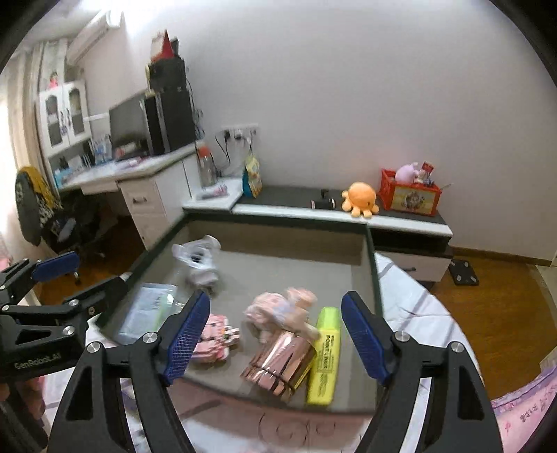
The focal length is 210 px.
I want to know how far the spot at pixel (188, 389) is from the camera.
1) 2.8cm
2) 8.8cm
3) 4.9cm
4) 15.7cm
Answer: 4
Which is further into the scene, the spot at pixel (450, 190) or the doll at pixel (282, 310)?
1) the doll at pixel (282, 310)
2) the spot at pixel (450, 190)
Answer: 2
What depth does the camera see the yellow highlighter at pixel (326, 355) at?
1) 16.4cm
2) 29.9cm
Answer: 1
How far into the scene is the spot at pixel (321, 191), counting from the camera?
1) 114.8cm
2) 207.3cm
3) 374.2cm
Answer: 1
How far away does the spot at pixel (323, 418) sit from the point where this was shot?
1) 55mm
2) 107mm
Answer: 2
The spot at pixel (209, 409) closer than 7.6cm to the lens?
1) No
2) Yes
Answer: 1
